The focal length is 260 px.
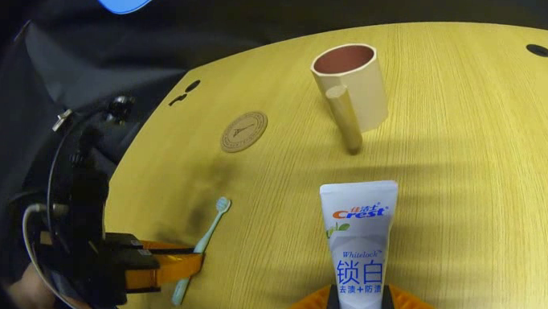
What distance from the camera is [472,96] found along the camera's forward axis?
265mm

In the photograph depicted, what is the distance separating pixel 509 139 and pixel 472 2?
394mm

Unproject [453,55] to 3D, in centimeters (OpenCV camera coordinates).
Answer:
(28.7, -20.6, 33.4)

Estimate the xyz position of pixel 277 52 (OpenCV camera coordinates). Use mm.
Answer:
(-8, -290, 615)

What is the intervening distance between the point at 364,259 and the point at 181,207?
1.150 feet

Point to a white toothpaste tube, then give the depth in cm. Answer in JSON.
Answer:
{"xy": [358, 232], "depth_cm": 12.9}

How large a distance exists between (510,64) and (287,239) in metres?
0.455

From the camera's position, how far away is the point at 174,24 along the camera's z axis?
614 millimetres

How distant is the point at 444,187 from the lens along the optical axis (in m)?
0.214

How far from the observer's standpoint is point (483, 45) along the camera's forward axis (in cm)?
32.0

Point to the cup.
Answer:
[352, 83]

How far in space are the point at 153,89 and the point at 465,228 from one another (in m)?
1.019

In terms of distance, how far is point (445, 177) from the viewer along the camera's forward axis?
8.70 inches

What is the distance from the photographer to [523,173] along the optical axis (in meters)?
0.172

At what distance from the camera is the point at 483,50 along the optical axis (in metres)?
0.312

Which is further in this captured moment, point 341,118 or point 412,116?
point 412,116

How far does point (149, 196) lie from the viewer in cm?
48.8
